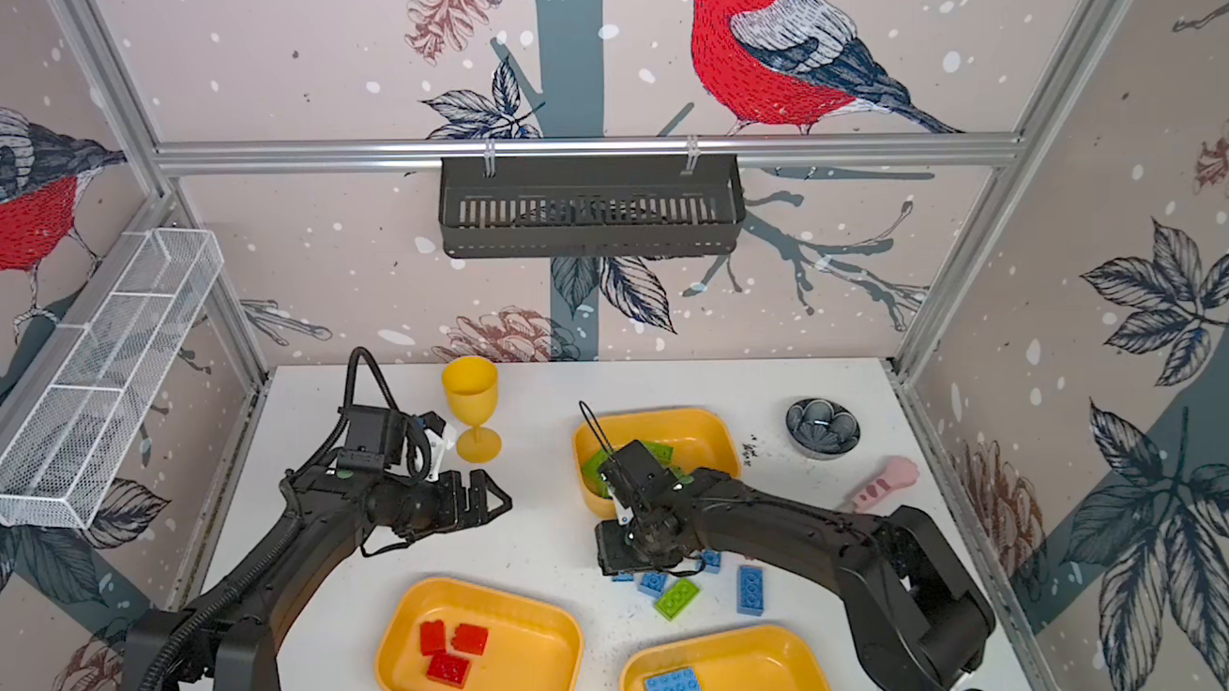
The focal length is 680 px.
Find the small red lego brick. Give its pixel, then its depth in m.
(432, 635), 0.910 m
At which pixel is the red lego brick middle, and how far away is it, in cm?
(469, 638), 90.2 cm
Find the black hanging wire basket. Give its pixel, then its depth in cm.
(488, 210), 97.2 cm
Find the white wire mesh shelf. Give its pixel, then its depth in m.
(174, 271), 0.949 m
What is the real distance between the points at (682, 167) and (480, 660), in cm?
72.7
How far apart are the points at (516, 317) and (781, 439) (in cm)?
50.3
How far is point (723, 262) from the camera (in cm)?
114.9
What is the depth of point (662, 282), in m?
1.176
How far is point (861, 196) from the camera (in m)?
1.047
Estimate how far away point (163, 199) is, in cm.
98.2
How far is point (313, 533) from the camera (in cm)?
57.3
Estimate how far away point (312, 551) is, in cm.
56.3
